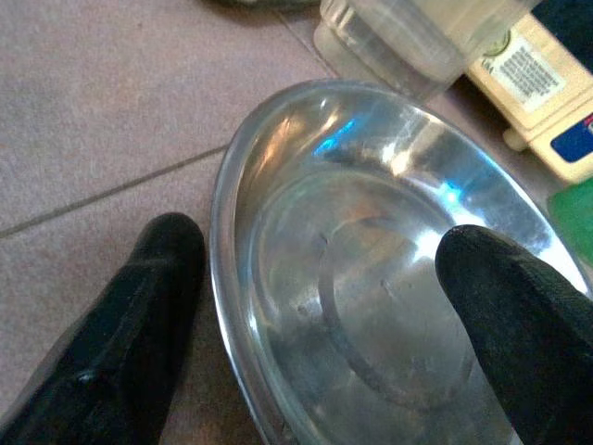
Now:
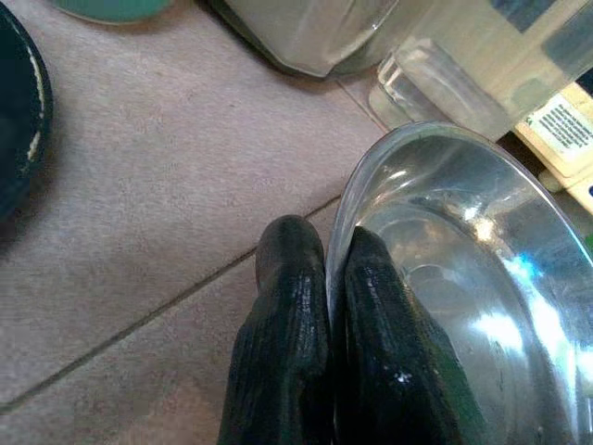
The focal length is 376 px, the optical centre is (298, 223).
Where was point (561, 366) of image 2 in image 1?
hidden
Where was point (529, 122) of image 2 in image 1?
[490, 70]
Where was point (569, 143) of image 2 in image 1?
[530, 91]
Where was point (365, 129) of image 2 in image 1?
[307, 70]
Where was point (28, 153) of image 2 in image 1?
out of view
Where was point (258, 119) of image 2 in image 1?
[172, 43]
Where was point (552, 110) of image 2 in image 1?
[514, 54]
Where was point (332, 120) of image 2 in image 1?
[265, 55]
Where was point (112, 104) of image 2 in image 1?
out of view
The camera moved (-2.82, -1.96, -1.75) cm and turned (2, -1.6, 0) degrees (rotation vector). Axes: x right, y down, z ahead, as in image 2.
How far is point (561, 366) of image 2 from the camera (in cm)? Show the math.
Same point in image 1: hidden, so can't triangulate
Depth by eye ≈ 16.2 cm
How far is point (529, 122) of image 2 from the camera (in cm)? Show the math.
Same point in image 1: (490, 70)
Lens distortion: small
Corrected for the turn = (490, 70) rotated by (-2, 1.6, 0) degrees = (501, 83)
Disparity in y = 83 - 122 = -39 px
Pixels from centre = 83 - 223 = -140 px
Depth = (focal length × move down - pixels from centre × move ahead) / disparity = (376 × (-1.96) - (-140) × (-1.75)) / (-39) = (-736.96 - 245) / (-39) = -981.96 / (-39) = 25.2 cm
